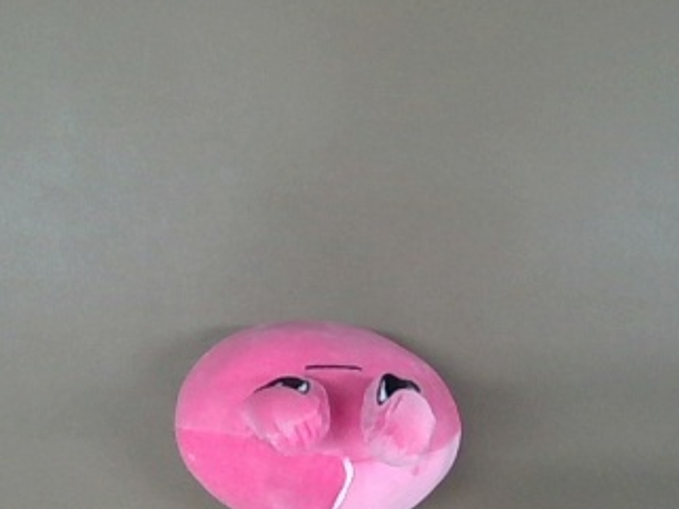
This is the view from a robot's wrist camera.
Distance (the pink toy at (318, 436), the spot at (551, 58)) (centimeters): 35
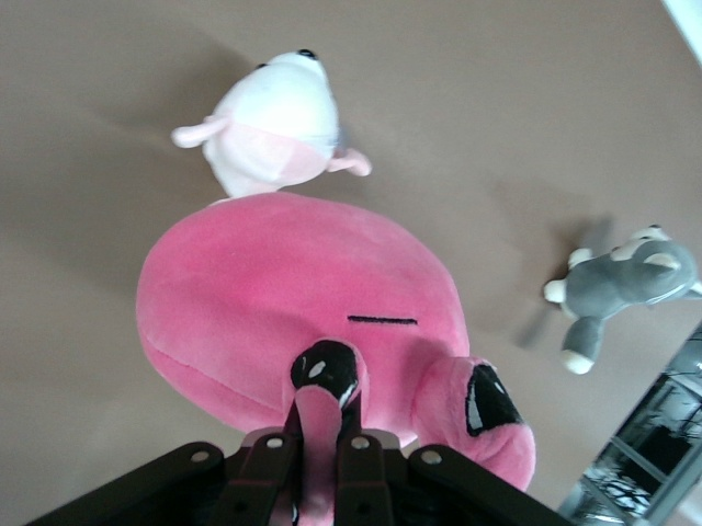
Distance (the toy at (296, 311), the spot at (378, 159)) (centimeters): 39
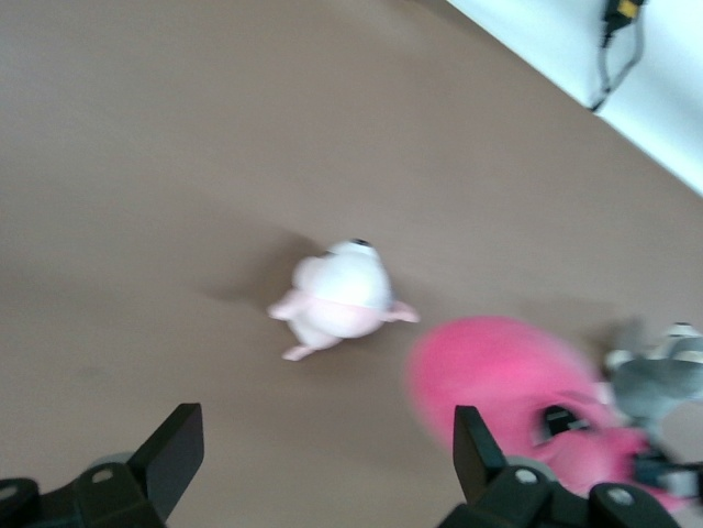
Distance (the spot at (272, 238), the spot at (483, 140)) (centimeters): 36
